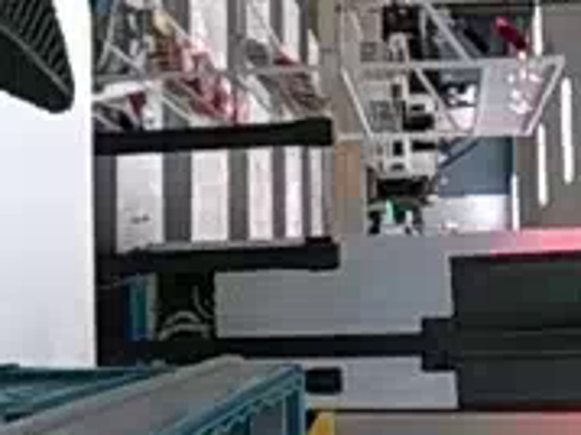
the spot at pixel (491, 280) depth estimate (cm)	145
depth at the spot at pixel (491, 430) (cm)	205
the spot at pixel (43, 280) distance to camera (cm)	63
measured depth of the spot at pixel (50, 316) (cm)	64
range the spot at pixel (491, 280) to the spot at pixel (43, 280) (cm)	104
